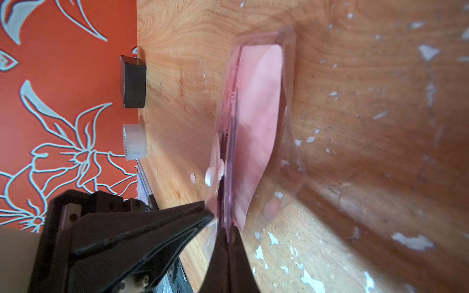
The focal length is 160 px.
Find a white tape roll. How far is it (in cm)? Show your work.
Position in the image: (134, 142)
Opposite edges: (133, 124), (135, 159)
Apparent size = sqrt((135 - 133)^2 + (159 - 124)^2) = 35 px
Real size ≈ 9.2 cm
Distance = focal length * real size / apparent size = 160 * 9.2 / 35 = 42.1 cm
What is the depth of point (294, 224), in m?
0.11
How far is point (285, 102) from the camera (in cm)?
10.9
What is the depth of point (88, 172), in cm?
53.1
